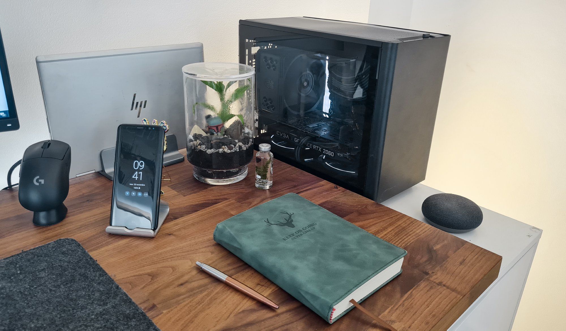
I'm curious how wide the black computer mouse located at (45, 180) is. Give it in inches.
about 2.6 in
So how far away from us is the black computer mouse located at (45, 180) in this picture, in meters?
about 0.697 m
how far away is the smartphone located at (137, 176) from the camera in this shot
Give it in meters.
about 0.729 m
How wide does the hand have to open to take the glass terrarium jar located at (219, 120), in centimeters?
about 11.6 cm
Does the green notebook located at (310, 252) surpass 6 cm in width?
yes
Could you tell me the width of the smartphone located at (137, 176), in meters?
about 0.068 m
